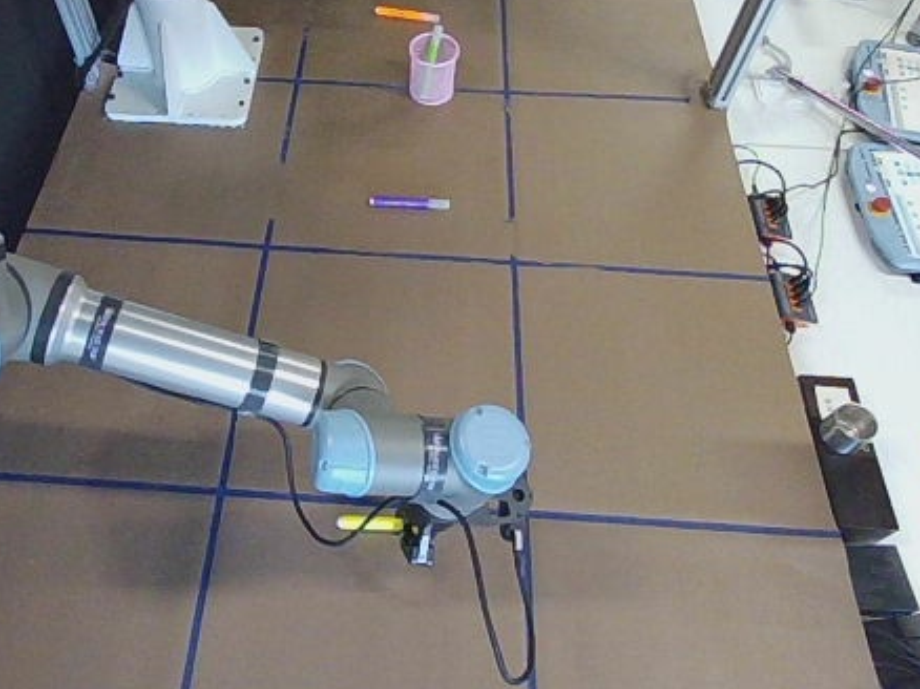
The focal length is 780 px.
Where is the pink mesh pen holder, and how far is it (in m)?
(431, 70), 1.408 m
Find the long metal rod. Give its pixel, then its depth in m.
(809, 91), 1.601 m
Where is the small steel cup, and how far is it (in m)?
(845, 431), 1.080 m
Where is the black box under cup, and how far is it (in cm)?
(858, 486), 106.8 cm
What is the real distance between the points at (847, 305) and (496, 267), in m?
0.618
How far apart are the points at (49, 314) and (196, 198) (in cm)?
61.1
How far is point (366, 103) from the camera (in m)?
1.450
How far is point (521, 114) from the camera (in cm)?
143.9
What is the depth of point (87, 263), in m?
1.232
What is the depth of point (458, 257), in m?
1.249
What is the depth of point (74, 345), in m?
0.745
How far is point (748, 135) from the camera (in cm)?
155.1
